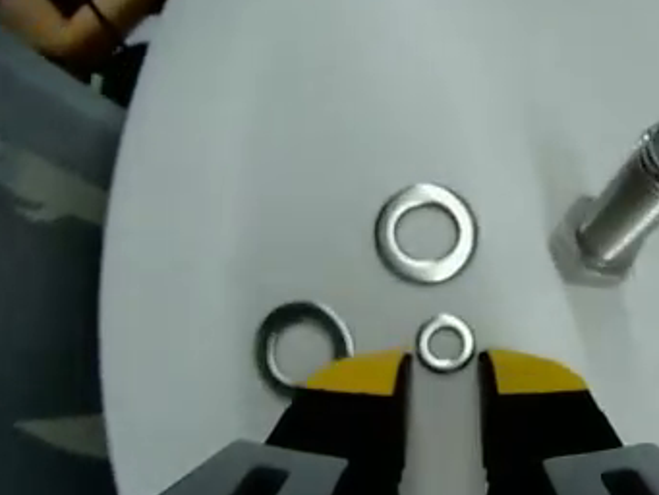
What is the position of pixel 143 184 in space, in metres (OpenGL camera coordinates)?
(-0.090, 0.025, -0.181)

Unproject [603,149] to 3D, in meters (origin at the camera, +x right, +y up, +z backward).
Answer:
(0.107, 0.036, -0.132)

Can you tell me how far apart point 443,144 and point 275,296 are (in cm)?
8.6

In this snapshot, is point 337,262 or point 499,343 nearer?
point 499,343

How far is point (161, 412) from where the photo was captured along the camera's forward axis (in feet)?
0.47

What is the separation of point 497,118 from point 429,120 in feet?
0.09

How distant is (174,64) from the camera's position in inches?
8.13

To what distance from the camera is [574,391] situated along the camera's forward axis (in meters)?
0.08

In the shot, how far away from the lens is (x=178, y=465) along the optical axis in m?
0.14

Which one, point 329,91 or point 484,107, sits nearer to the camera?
point 484,107

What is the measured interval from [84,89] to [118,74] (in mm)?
304

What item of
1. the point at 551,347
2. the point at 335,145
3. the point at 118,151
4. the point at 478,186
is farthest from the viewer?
the point at 118,151

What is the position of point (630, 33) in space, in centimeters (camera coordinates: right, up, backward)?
(14.9, 10.5, -14.5)

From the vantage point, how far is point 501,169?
0.14m

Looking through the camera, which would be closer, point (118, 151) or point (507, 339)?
point (507, 339)

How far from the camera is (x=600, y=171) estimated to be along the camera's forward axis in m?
0.13

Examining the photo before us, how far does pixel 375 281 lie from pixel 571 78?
0.12 metres

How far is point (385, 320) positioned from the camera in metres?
0.14

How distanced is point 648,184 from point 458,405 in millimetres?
87

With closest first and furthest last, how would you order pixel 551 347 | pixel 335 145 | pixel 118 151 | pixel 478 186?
pixel 551 347 → pixel 478 186 → pixel 335 145 → pixel 118 151

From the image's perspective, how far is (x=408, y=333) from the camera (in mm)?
132

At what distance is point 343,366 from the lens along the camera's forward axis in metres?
0.10

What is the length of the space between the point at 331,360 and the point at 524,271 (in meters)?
0.07
